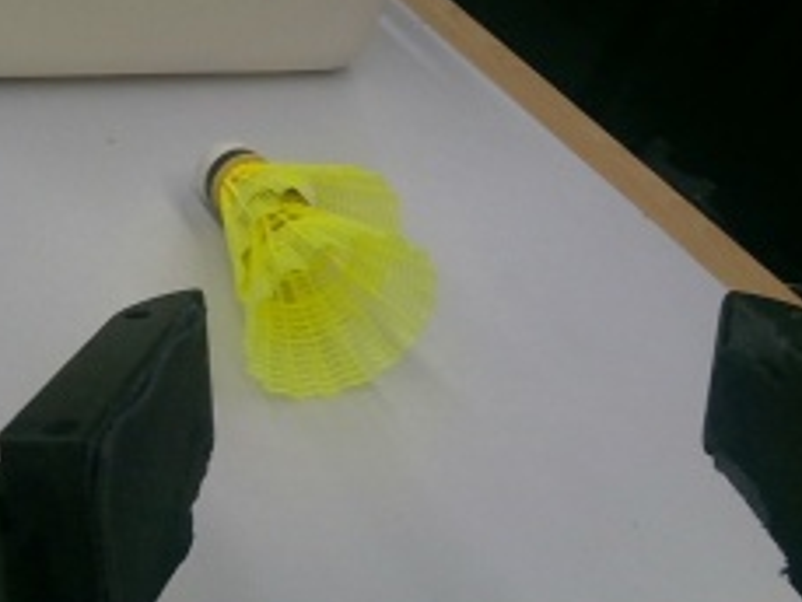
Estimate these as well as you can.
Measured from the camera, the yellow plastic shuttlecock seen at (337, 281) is 27 cm away.
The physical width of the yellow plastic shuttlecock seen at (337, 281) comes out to 6 cm.
